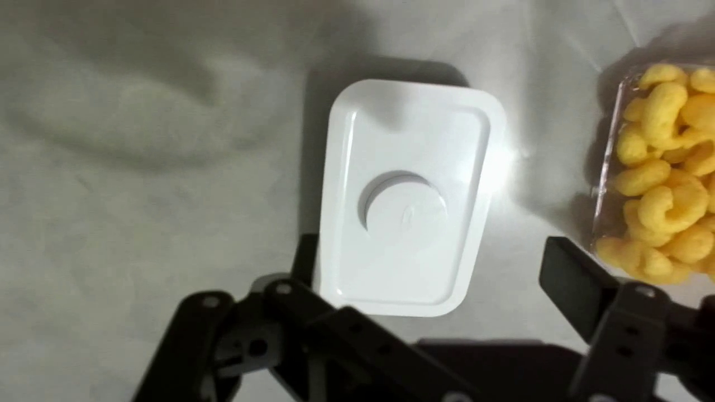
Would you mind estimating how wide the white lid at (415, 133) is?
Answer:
~10.9 cm
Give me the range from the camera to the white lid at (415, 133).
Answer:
~24.4 cm
